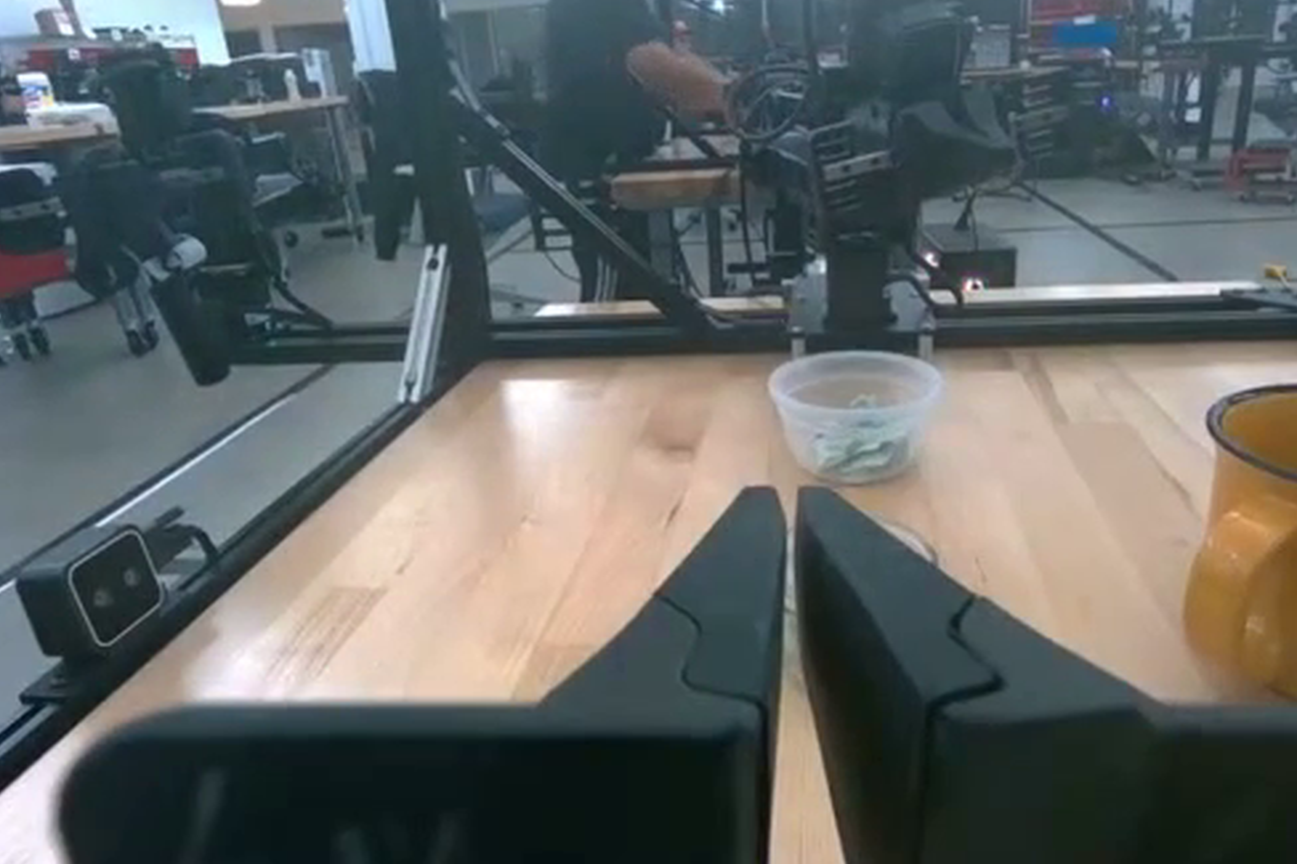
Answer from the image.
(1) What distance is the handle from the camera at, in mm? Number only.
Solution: 290
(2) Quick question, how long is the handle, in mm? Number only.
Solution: 60
